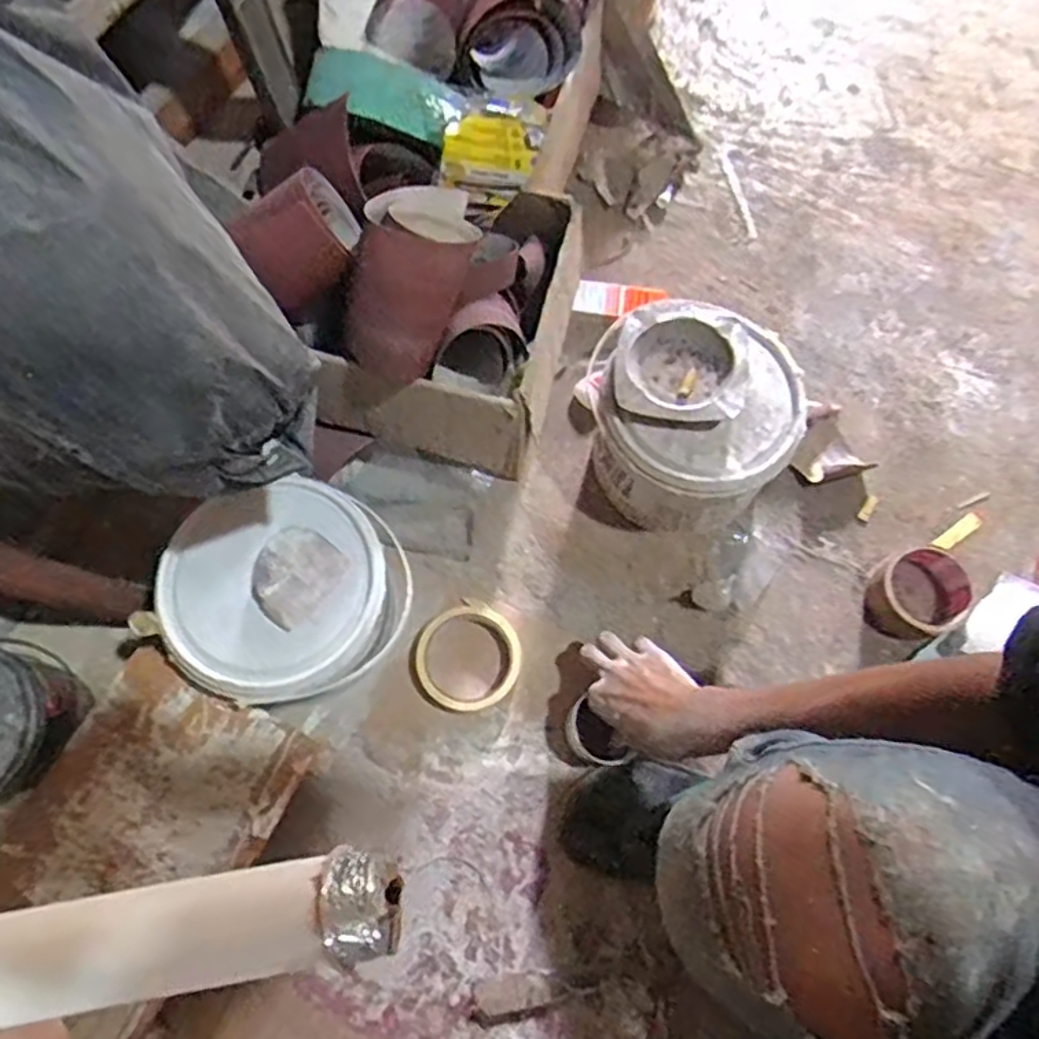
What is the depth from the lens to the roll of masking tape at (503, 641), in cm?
70.6
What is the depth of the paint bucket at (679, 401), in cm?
74.5
